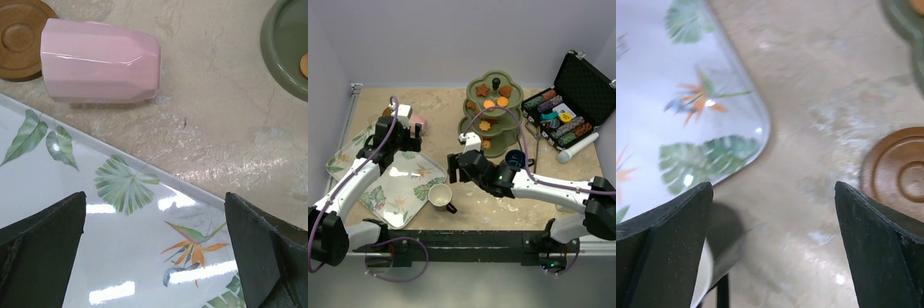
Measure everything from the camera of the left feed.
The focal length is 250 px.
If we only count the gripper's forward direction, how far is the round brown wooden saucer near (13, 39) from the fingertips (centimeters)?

23 cm

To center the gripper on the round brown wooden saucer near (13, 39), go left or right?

left

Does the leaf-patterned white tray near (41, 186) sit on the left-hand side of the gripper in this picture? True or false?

true

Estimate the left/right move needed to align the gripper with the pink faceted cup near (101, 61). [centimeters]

left 5 cm

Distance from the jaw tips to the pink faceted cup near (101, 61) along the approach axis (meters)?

0.14 m

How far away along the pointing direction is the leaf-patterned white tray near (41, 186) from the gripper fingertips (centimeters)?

8 cm

